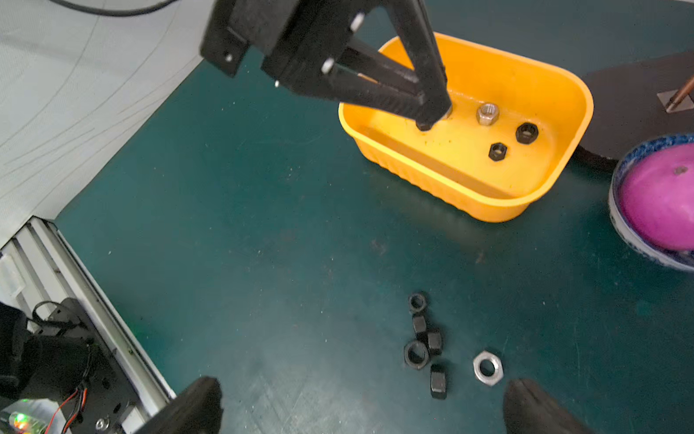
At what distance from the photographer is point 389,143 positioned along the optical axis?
0.403m

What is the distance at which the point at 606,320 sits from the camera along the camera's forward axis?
0.849 feet

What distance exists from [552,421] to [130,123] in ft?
2.301

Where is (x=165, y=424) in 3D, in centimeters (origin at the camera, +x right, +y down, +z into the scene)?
(-4.5, 4.8, 7.3)

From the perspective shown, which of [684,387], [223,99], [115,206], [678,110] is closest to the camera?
[684,387]

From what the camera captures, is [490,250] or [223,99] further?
[223,99]

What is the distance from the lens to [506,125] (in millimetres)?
370

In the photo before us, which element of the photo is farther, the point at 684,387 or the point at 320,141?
the point at 320,141

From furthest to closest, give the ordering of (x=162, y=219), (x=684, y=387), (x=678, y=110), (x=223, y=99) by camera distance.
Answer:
(x=223, y=99)
(x=162, y=219)
(x=678, y=110)
(x=684, y=387)

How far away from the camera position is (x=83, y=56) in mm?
485

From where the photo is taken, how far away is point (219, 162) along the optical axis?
0.470 meters

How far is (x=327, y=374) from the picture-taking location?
0.298 metres

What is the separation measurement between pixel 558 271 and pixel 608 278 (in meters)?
0.042

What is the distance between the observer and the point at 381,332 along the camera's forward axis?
303mm

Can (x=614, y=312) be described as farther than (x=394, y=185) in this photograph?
No

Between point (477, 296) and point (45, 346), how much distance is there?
0.456 m

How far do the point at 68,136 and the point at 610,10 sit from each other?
2.788ft

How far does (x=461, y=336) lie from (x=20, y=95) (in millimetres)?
674

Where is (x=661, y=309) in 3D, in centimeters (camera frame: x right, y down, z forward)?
(28.1, 7.7, 25.2)

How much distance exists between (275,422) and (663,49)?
61.3 centimetres

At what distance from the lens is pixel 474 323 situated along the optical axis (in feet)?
0.935

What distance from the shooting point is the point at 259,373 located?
316 mm

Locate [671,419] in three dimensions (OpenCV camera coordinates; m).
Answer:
(0.257, 0.150, 0.220)
